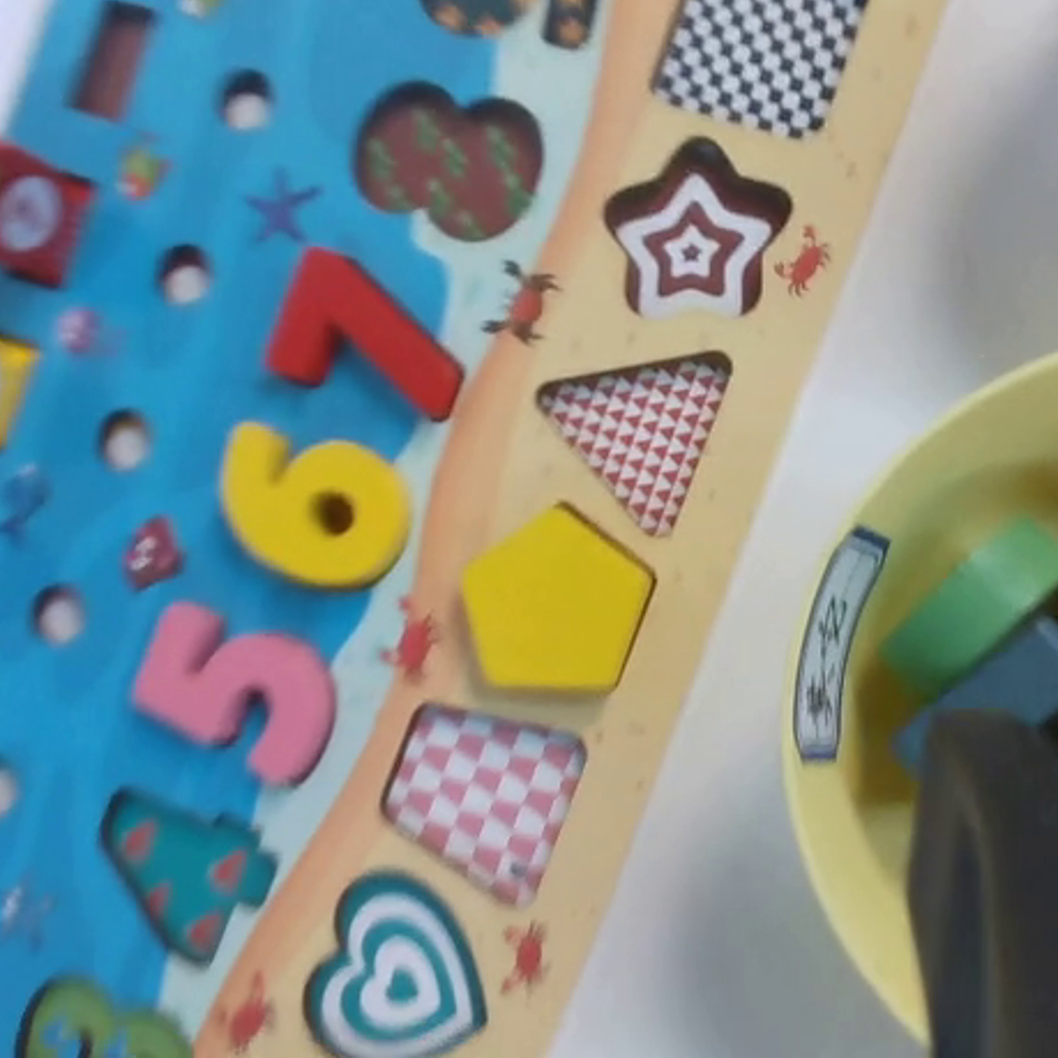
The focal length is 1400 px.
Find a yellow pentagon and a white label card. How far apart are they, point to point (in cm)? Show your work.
Yellow pentagon: pixel (554, 605), depth ~ 25.7 cm
White label card: pixel (840, 646), depth ~ 22.7 cm
Offset across the image ~ 4.6 cm
Depth offset = 25.7 - 22.7 = 3.0 cm
Distance = sqrt(offset across the image**2 + depth offset**2) = sqrt(4.6**2 + 3.0**2) = 5.5 cm
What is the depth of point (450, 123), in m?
0.281
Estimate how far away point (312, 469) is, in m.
0.271
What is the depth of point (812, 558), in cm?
25.5
